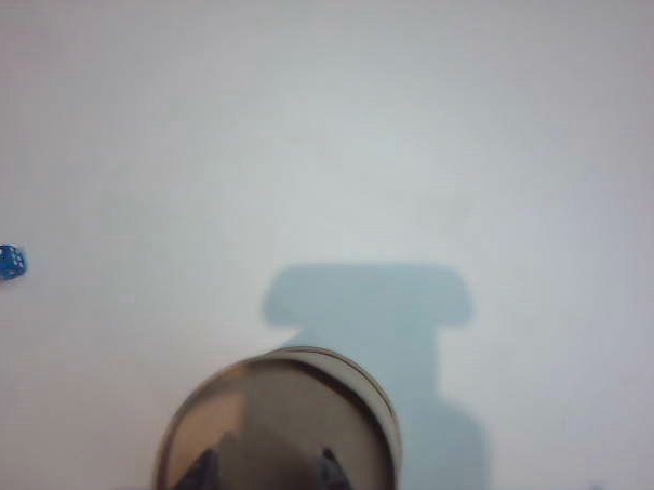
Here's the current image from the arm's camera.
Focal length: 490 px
**Where's the blue die at x=3, y=260 relative to the claw, left or right? Format: JSON**
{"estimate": "left"}

**What's the distance to the blue die at x=3, y=260 from the camera position in cm? Format: JSON**
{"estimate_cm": 21.0}

